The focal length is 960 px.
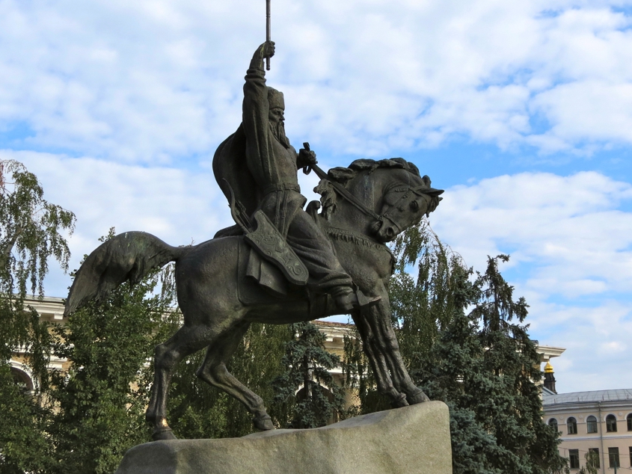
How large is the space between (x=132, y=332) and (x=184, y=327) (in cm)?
1528

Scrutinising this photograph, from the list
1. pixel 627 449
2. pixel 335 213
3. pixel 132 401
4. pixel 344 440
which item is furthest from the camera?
pixel 627 449

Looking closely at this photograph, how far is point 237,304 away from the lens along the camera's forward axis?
331 inches

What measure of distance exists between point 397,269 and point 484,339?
11.7 feet

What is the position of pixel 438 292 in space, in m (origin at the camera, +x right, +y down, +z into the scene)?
(3.82, 1.73, 29.96)

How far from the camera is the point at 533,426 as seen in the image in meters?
28.0

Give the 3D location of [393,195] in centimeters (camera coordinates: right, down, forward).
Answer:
(76, -40, 930)

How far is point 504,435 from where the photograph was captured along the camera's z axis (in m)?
24.5

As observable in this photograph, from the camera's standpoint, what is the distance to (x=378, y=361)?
892cm

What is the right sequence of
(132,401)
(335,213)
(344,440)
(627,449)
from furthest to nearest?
(627,449) > (132,401) > (335,213) > (344,440)

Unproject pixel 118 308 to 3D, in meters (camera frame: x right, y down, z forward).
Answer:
(-4.89, 1.77, 23.71)

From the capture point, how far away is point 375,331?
887 cm

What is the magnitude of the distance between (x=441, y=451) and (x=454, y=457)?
15.0 metres

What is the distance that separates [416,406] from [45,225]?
19.5 m

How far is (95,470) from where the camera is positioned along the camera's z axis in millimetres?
21432

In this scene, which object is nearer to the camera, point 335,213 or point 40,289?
point 335,213

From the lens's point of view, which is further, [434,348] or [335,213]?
[434,348]

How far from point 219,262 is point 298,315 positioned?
0.93 meters

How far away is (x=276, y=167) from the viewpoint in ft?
29.4

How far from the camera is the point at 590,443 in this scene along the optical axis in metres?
76.7

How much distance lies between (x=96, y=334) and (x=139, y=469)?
625 inches

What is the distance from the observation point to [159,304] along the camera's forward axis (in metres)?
26.9

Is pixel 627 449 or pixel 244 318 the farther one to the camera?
pixel 627 449
